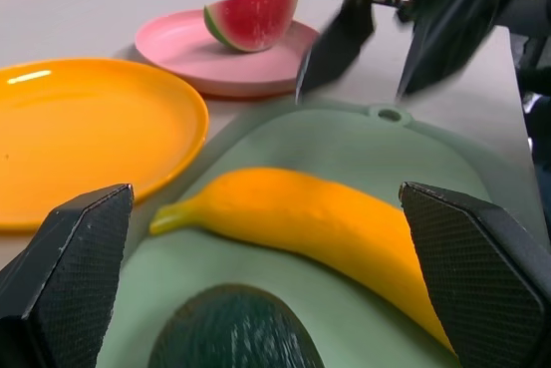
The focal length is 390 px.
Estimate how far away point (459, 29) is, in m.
0.152
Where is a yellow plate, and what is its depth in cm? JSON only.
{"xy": [18, 140], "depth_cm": 26.0}
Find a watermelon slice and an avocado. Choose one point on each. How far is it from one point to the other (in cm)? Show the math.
Watermelon slice: at (248, 21), depth ≈ 36.3 cm
Avocado: at (235, 344), depth ≈ 10.6 cm
Offset in the image plane ≈ 18.1 cm
Depth offset = 36.3 - 10.6 = 25.7 cm
Distance = √(offset in the image plane² + depth offset²) = √(18.1² + 25.7²) = 31.4 cm
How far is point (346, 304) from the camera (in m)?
0.167
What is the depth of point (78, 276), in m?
0.069
